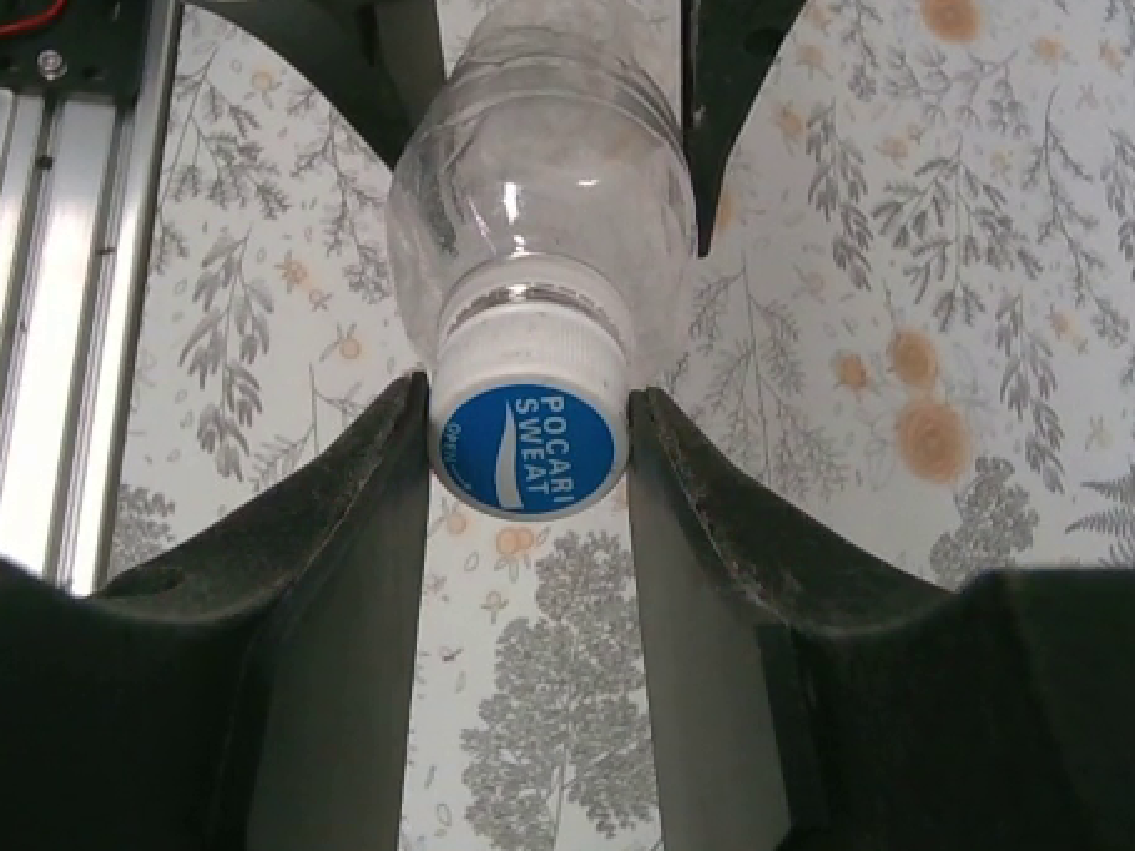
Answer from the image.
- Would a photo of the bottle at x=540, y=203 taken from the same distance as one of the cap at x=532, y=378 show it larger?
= yes
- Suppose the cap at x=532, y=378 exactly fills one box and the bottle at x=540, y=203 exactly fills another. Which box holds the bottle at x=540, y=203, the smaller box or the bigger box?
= the bigger box
